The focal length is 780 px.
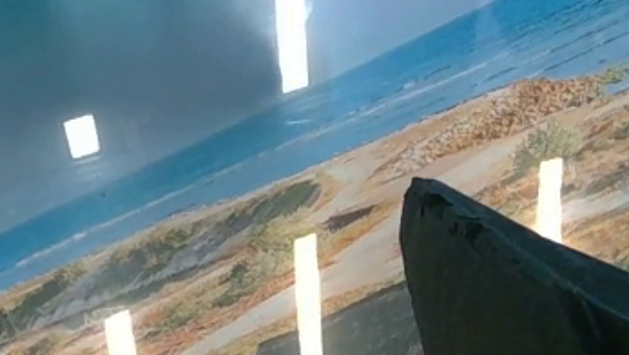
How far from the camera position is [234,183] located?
177mm

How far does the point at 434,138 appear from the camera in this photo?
0.199 m

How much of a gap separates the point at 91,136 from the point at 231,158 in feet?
0.107

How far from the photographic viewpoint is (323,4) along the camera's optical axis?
0.542 feet

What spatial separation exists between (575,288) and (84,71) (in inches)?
3.75

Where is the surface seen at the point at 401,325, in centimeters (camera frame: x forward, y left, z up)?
(22.8, -2.3, -4.0)

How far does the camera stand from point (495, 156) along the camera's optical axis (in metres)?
0.212

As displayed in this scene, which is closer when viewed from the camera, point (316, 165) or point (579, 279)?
point (579, 279)

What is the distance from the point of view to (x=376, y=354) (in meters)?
0.229

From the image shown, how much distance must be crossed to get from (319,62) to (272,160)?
2.5 cm

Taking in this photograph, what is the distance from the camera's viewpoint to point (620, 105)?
8.84 inches

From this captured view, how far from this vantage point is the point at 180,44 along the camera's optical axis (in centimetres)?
15.4

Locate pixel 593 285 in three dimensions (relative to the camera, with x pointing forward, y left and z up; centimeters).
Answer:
(9.9, -3.2, -1.2)

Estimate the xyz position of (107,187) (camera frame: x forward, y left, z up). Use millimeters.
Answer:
(163, 44, -2)

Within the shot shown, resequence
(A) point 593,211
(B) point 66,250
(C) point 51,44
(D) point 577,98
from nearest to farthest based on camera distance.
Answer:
(C) point 51,44, (B) point 66,250, (D) point 577,98, (A) point 593,211

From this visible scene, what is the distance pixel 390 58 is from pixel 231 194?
0.047 meters

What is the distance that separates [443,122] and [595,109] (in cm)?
4.9

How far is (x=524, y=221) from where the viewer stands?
9.06 inches

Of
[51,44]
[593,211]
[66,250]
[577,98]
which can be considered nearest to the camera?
[51,44]

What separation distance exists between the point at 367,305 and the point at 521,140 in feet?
0.193

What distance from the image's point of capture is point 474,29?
0.616ft

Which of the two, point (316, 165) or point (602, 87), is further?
point (602, 87)

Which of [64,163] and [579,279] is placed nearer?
[579,279]
